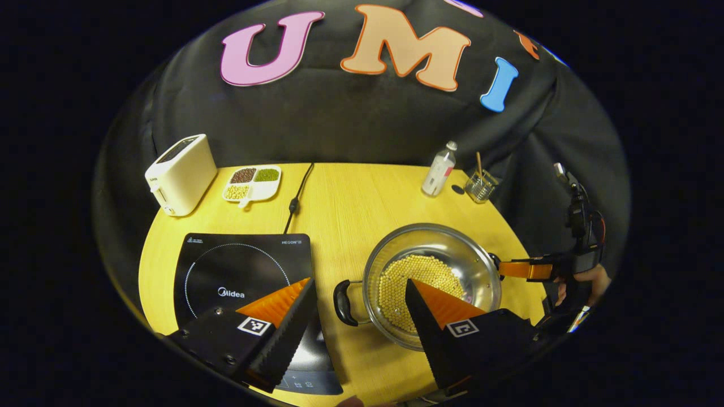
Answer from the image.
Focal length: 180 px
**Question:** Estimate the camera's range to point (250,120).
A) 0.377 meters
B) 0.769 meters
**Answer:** A

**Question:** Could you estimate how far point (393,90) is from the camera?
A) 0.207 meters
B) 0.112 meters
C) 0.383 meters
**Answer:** C

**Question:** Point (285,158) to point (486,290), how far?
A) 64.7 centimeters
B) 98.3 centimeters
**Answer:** A

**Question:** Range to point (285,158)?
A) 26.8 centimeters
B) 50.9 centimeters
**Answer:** B

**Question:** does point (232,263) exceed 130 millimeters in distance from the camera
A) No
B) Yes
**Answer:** B

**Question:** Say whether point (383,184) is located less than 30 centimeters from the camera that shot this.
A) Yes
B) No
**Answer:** B

